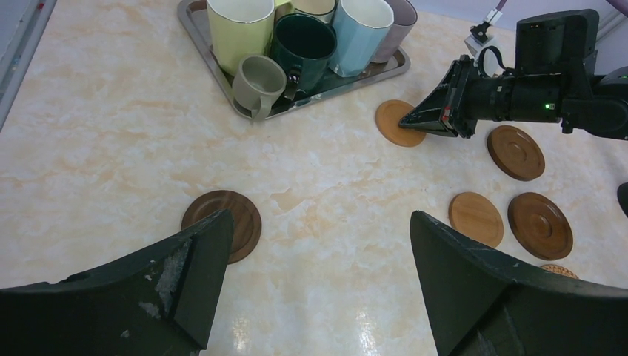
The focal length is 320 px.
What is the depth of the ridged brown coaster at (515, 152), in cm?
54.2
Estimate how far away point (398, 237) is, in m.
0.430
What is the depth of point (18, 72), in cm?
39.5
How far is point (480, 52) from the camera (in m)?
0.441
